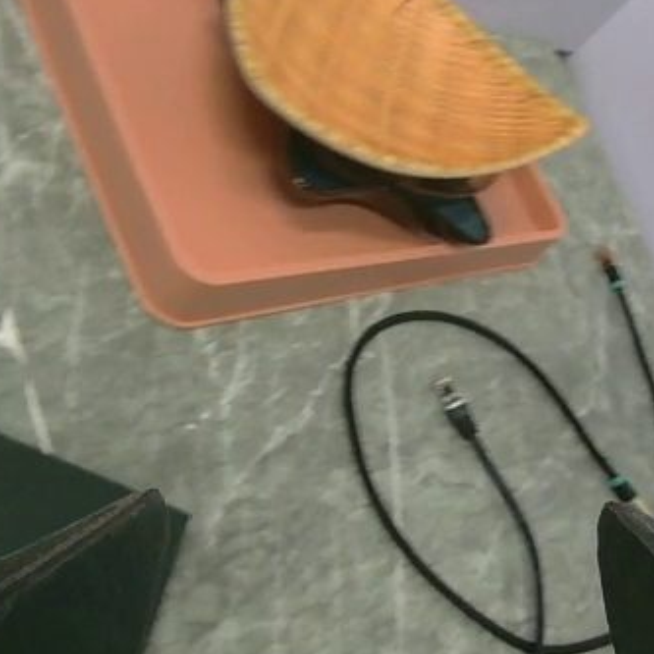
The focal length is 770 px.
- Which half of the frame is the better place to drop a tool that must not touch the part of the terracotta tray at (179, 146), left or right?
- Right
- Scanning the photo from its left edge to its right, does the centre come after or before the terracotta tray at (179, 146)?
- After
